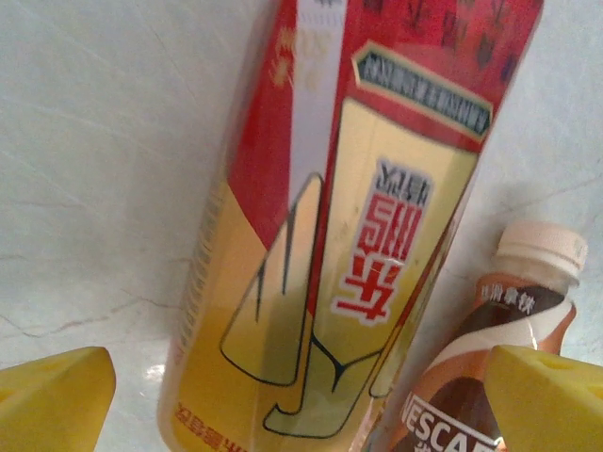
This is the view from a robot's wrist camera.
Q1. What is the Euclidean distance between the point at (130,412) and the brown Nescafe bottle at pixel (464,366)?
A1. The distance is about 12.6 cm.

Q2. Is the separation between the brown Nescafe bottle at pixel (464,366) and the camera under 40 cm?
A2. yes

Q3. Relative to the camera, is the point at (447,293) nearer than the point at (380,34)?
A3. no

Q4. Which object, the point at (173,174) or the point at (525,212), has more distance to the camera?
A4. That's the point at (525,212).

